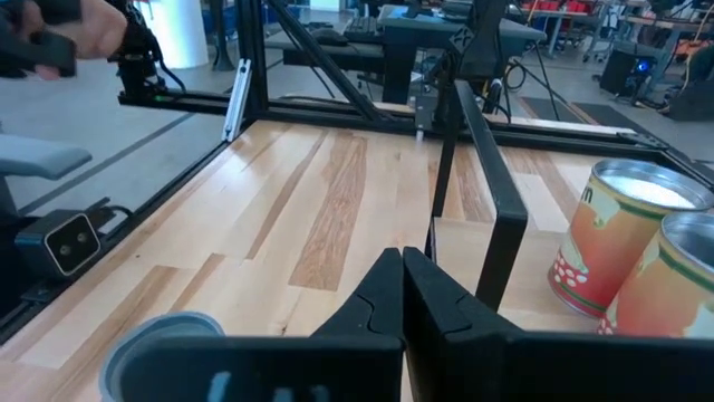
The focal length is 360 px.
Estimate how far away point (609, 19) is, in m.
4.62
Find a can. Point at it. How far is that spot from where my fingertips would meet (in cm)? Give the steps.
Where the fingertips would meet: at (395, 266), depth ≈ 10.9 cm
Can: at (636, 191), depth ≈ 23.7 cm
Forward = object depth - fingertip depth = 23.7 - 10.9 = 12.8 cm
Right of the fingertips ≈ 17.2 cm
Down from the fingertips ≈ -2.7 cm
Total distance = √(forward² + right² + down²) = √(12.8² + 17.2² + (-2.7)²) = 21.6 cm
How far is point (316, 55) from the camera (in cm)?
63.2
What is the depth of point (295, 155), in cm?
57.8
